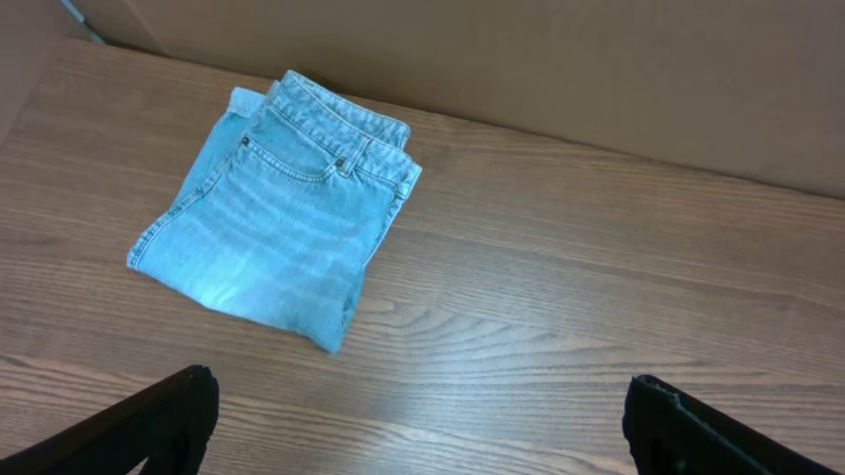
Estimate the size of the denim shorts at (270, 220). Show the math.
Physical size: about 26.3 cm
Edge pixels: (227, 313), (331, 92)
Apparent size = sqrt((331 - 227)^2 + (313 - 92)^2) = 244 px
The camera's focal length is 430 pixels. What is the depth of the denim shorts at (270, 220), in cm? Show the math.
Distance from the camera = focal length * physical size / apparent size = 430 * 26.3 / 244 = 46.3 cm
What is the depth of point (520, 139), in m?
0.565
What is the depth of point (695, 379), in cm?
48.8
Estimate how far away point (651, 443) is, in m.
0.085
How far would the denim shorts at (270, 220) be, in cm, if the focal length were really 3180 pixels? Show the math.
Distance from the camera = focal length * physical size / apparent size = 3180 * 26.3 / 244 = 342.8 cm
